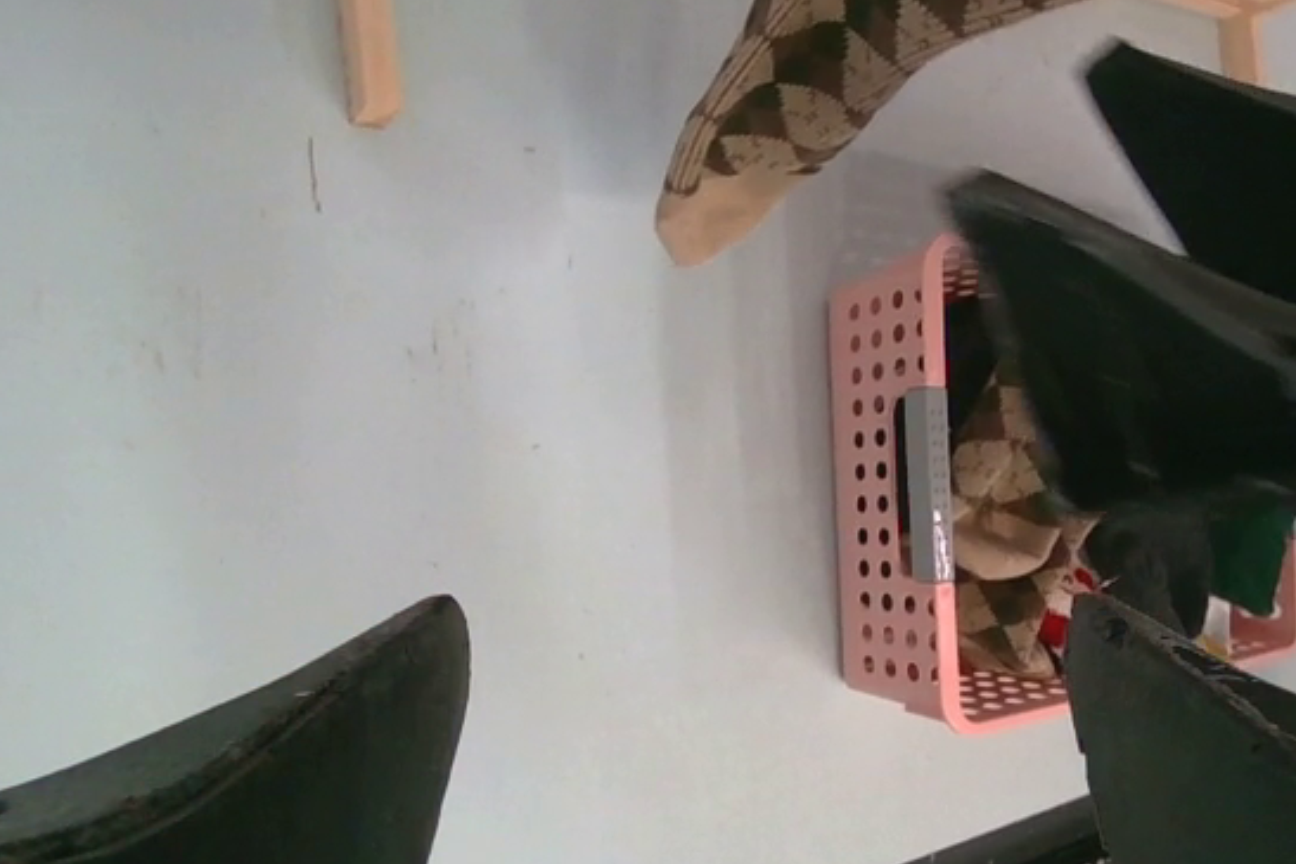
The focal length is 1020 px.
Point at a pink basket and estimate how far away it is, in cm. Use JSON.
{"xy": [899, 600], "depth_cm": 43.4}
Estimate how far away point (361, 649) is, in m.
0.118
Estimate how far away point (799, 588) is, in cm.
47.6
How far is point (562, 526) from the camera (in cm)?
40.8
